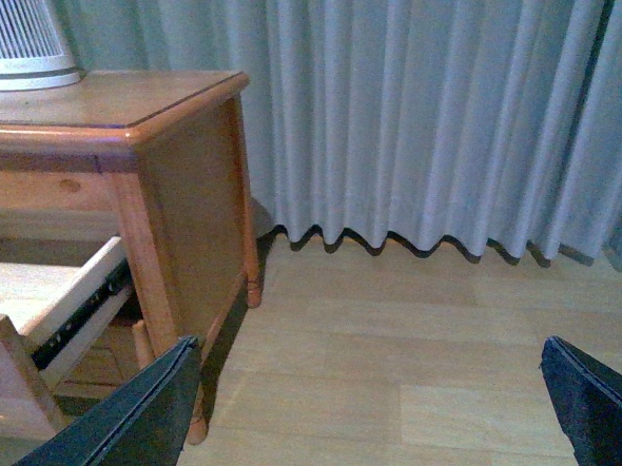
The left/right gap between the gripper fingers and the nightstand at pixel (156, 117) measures 8.0in to the left.
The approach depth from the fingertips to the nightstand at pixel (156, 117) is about 15.6in.
